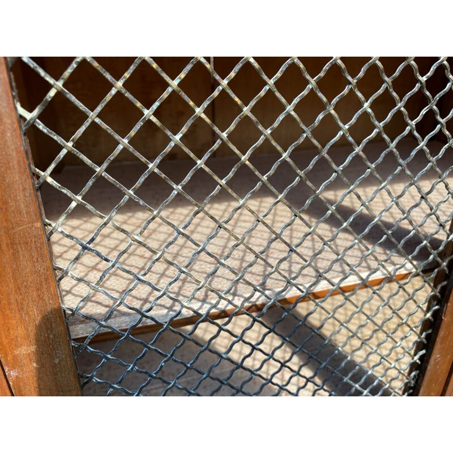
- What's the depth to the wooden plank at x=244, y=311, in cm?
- 64.1 centimeters
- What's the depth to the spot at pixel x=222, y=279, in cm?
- 70.6 centimeters
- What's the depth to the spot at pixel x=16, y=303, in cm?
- 52.1 centimeters
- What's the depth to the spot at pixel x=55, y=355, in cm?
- 55.6 centimeters
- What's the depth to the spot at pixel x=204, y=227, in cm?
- 85.0 centimeters
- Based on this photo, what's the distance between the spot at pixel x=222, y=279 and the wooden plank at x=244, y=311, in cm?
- 7.5 centimeters
